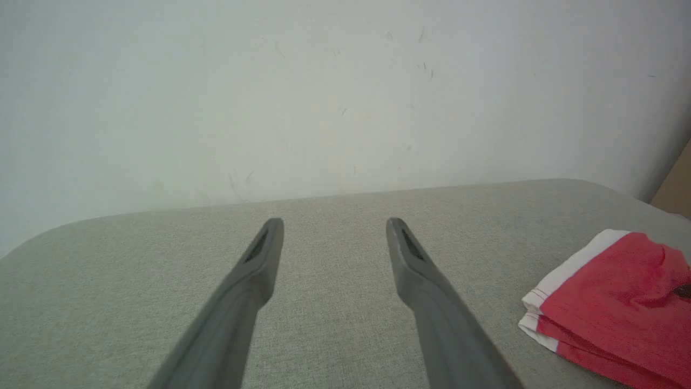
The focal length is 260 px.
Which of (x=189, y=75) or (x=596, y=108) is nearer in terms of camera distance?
(x=189, y=75)

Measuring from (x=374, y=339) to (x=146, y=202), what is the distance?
1.819ft

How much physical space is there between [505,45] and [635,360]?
0.571m

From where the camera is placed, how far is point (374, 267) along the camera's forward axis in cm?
28.2

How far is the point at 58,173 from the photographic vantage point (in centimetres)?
47.5

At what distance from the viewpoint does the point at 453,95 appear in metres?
0.551

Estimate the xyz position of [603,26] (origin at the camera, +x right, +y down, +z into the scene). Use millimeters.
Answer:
(562, -395, 532)

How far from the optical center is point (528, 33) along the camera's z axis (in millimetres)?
513

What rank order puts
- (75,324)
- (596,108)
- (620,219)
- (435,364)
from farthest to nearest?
(596,108)
(620,219)
(75,324)
(435,364)

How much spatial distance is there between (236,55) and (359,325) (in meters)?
0.464

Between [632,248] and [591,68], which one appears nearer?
[632,248]

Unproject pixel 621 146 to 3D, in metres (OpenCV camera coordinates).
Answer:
(0.786, -0.177, 0.712)

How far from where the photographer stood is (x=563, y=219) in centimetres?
37.9

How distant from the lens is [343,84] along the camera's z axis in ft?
1.638

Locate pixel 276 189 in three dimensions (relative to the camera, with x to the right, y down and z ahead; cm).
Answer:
(-14.9, -4.1, 58.2)

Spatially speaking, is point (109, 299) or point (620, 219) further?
point (620, 219)

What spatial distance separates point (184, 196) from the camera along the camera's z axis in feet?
1.802

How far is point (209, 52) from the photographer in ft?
1.419

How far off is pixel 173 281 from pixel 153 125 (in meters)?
0.351

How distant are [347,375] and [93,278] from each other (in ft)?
0.941

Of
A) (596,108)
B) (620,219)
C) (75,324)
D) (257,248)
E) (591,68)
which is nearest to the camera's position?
(257,248)

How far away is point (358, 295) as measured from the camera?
0.249m

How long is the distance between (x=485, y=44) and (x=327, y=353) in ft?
1.992
